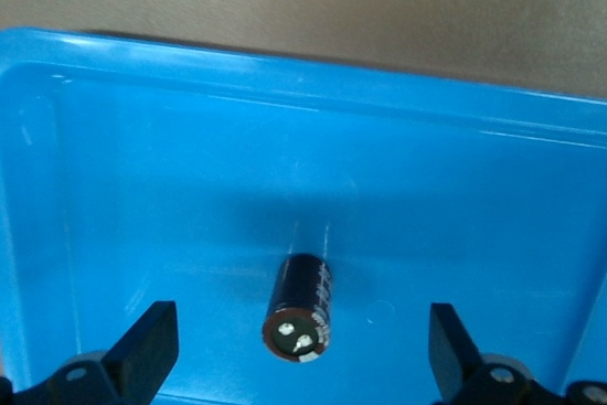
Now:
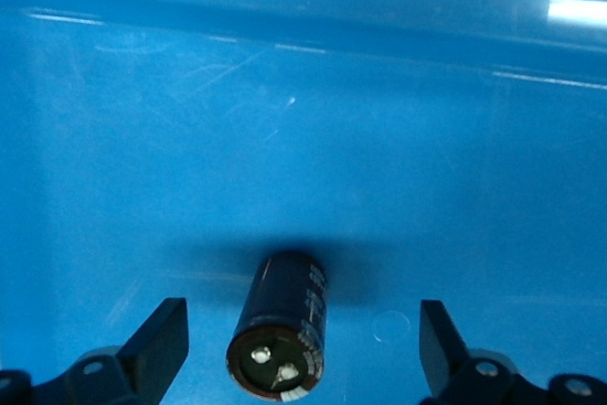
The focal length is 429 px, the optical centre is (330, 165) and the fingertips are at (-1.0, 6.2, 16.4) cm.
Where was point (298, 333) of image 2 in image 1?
[312, 314]
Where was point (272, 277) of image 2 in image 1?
[291, 274]
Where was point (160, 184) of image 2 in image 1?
[206, 204]
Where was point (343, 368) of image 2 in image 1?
[344, 338]
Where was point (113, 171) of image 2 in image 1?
[171, 195]
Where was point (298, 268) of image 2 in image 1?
[310, 268]
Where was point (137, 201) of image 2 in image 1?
[188, 217]
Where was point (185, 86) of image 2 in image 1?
[228, 135]
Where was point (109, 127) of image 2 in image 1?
[171, 163]
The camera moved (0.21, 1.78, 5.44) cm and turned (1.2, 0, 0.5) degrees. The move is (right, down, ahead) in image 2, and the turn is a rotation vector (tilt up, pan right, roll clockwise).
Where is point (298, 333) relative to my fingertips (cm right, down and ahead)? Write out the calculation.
Match in image 1: (312, 314)
Lens distortion: small
With the camera's turn undone = (312, 314) rotated by (-1.2, 0, -0.5) degrees = (313, 324)
Disparity in x = 313 - 298 = 15 px
Pixels from centre = 313 - 330 = -17 px
Depth = (focal length · move right - pixels from centre · move ahead) / disparity = (429 · 0.21 - (-17) · 5.44) / 15 = (90.09 - (-92.48)) / 15 = 182.57 / 15 = 12.2 cm
Right of the camera = (x - centre x) · depth / focal length = (298 - 330) · 12.2 / 429 = -0.9 cm
Down from the camera = (y - centre y) · depth / focal length = (333 - 165) · 12.2 / 429 = 4.8 cm
From the fingertips = (right, down, depth) - fingertips = (-0.9, 4.8, 12.2) - (-1.0, 6.2, 16.4) = (0.1, -1.4, -4.2) cm
Between the fingers? maybe
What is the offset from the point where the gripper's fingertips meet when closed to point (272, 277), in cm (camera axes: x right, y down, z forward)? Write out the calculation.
Match in image 1: (291, 274)
Lens distortion: small
With the camera's turn undone = (291, 274) rotated by (-1.2, 0, -0.5) degrees = (292, 284)
Disparity in x = 292 - 272 = 20 px
Pixels from centre = 292 - 330 = -38 px
Depth = (focal length · move right - pixels from centre · move ahead) / disparity = (429 · 0.21 - (-38) · 5.44) / 20 = (90.09 - (-206.72)) / 20 = 296.81 / 20 = 14.8 cm
Right of the camera = (x - centre x) · depth / focal length = (272 - 330) · 14.8 / 429 = -2.0 cm
Down from the camera = (y - centre y) · depth / focal length = (277 - 165) · 14.8 / 429 = 3.9 cm
From the fingertips = (right, down, depth) - fingertips = (-2.0, 3.9, 14.8) - (-1.0, 6.2, 16.4) = (-1.0, -2.3, -1.6) cm
Between the fingers? no
